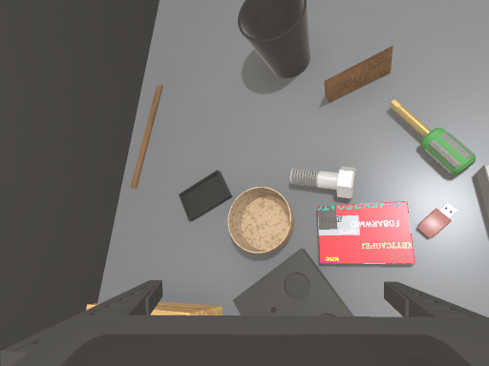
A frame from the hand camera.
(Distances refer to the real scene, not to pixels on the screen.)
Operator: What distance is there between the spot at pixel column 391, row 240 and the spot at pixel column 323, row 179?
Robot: Roughly 9 cm
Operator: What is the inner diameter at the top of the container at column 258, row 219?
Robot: Roughly 7 cm
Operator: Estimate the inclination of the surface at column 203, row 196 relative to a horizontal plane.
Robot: Roughly 0 degrees
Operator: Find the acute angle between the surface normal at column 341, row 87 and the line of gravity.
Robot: Roughly 90 degrees
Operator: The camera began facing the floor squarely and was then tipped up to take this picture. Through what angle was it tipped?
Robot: Roughly 26 degrees
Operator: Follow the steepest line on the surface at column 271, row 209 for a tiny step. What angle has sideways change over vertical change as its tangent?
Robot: Roughly 90 degrees
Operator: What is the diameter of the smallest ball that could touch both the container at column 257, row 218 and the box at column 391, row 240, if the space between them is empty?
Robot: Roughly 3 cm
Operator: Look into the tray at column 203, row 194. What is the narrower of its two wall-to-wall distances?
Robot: Roughly 4 cm
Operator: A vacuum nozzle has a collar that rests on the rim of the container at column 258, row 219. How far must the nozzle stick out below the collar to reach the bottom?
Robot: Roughly 3 cm
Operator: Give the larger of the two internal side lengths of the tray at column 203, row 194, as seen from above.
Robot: Roughly 6 cm
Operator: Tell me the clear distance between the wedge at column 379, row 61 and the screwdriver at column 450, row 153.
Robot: Roughly 4 cm
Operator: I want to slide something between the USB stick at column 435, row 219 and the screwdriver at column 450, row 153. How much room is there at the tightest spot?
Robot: Roughly 3 cm
